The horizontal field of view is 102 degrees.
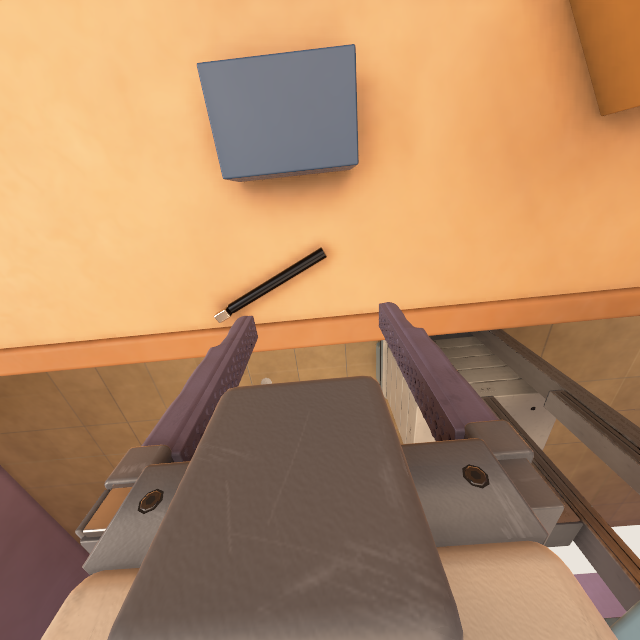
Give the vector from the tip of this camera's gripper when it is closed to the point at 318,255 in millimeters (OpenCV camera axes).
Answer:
(0, -87, 172)

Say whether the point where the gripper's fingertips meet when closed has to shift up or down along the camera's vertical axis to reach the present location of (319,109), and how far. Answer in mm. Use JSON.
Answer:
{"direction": "up", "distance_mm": 197}

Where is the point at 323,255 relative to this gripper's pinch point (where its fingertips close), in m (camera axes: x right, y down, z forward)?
(0.007, -0.087, 0.172)

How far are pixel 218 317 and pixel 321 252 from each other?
0.575 feet

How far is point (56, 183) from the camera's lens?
0.31m

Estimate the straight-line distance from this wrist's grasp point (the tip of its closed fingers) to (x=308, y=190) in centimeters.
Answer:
22.3

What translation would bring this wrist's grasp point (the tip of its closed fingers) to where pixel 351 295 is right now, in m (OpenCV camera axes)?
(0.049, -0.037, 0.215)

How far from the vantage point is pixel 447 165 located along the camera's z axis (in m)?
0.31

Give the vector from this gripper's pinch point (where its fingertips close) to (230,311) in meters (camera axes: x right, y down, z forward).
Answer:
(-0.130, -0.013, 0.208)

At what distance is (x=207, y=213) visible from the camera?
1.081 ft

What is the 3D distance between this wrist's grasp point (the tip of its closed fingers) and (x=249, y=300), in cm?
22.3

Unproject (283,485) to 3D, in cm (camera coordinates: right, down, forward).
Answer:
(-0.5, 2.1, 3.2)

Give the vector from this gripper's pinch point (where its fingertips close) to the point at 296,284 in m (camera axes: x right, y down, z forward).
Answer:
(-0.032, -0.053, 0.205)

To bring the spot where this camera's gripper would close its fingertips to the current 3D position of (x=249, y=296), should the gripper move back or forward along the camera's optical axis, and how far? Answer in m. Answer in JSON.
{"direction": "forward", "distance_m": 0.196}

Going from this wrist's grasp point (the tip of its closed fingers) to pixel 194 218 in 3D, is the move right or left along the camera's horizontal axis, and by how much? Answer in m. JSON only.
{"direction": "left", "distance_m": 0.161}

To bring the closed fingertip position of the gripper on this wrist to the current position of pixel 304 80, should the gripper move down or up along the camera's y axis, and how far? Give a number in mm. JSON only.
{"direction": "up", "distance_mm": 215}

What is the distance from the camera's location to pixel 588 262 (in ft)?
1.21

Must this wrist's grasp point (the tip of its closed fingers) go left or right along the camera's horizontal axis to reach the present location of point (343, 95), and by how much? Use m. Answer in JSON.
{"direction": "right", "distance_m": 0.024}
